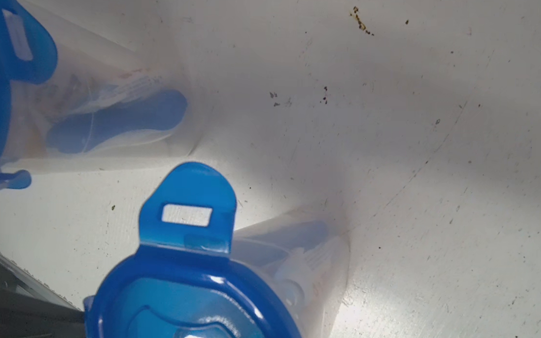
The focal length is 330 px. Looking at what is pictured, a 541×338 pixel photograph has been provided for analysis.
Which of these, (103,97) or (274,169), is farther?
(274,169)

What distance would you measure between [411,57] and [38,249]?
1.230 feet

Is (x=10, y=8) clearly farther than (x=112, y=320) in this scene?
Yes

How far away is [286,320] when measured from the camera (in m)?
0.089

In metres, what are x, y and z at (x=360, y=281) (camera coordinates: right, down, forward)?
(0.061, 0.073, 0.216)

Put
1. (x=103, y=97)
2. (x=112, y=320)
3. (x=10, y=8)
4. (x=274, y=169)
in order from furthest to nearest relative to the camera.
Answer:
(x=274, y=169) > (x=103, y=97) > (x=10, y=8) > (x=112, y=320)

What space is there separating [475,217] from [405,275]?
52mm

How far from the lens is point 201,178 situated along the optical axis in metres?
0.103

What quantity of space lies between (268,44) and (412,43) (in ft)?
0.296

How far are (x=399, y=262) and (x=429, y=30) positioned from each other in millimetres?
129

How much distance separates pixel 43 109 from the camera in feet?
0.466

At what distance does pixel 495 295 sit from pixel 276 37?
204 millimetres

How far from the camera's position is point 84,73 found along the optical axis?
163mm

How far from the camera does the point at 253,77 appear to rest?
24.3 centimetres

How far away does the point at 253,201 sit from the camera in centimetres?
24.3

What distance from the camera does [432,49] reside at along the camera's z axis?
8.07 inches

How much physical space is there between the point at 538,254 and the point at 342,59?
15.6 cm

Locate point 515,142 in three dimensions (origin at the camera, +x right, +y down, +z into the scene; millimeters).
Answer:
(135, -12, 190)

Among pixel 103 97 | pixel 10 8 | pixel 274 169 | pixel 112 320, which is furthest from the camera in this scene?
pixel 274 169

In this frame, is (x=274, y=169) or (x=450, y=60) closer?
(x=450, y=60)

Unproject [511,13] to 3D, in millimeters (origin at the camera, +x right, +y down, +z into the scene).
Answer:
(127, -74, 193)

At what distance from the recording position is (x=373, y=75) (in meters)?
0.216

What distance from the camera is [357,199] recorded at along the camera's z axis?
0.712 ft
